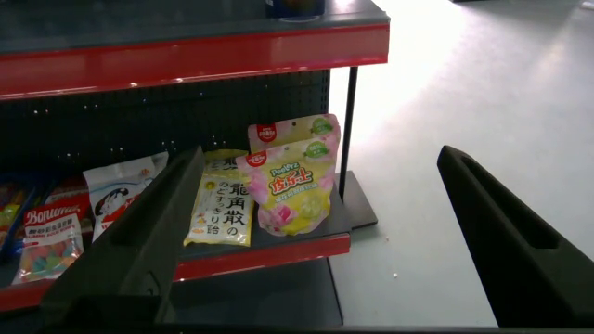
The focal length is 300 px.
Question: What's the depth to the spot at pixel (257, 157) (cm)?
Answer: 50.5 centimeters

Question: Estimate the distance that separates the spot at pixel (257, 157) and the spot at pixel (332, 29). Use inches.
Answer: 10.0 inches

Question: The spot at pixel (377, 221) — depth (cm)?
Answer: 122.2 centimeters

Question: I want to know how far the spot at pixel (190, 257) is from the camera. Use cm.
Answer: 58.9 centimeters

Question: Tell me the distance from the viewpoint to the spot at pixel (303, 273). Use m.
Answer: 0.974 meters

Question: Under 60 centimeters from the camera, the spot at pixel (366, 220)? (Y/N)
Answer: N

